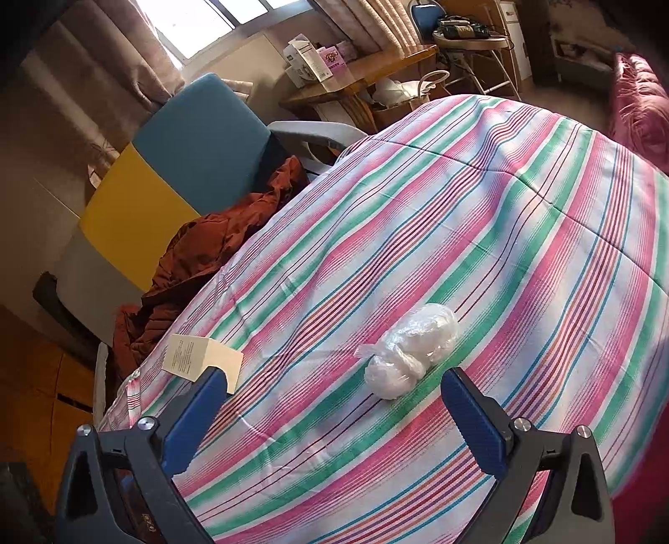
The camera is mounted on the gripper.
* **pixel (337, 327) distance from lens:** 0.235 m
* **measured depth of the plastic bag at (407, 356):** 0.156 m
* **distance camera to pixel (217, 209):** 0.788 m
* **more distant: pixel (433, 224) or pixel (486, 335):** pixel (433, 224)
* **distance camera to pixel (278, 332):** 0.265 m
